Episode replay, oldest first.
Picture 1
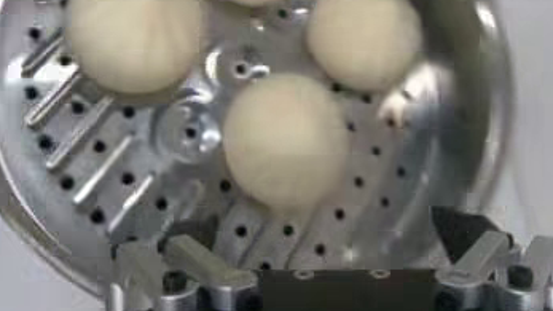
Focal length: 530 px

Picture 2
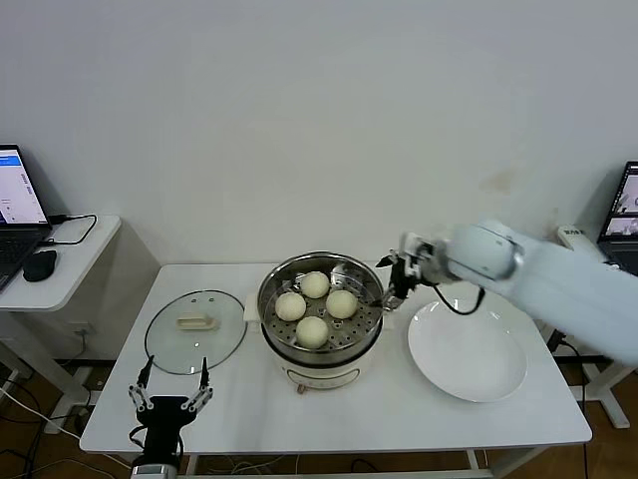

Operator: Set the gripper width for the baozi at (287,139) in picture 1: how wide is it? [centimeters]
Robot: Edge to edge, the baozi at (287,139) in picture 1 spans 6.8 cm.
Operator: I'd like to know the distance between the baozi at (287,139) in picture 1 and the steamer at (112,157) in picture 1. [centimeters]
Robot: Going straight from the baozi at (287,139) in picture 1 to the steamer at (112,157) in picture 1 covers 9.7 cm.
